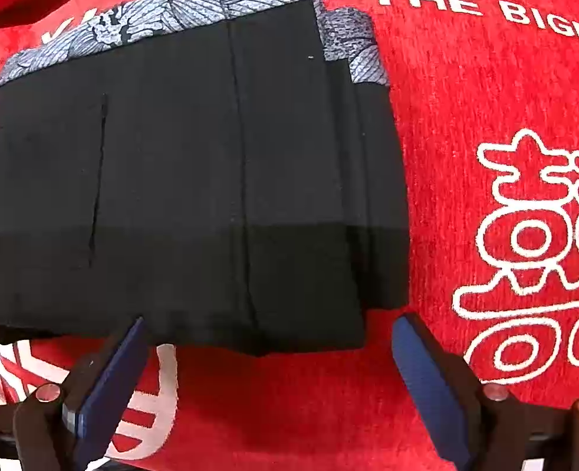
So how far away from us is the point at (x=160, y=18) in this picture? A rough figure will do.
16 cm
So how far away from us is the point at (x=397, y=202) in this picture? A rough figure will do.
16 cm
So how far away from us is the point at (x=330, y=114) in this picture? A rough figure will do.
15 cm
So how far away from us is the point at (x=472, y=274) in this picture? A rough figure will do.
20 cm
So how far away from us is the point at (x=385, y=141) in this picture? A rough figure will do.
16 cm
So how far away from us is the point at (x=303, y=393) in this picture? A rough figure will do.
21 cm
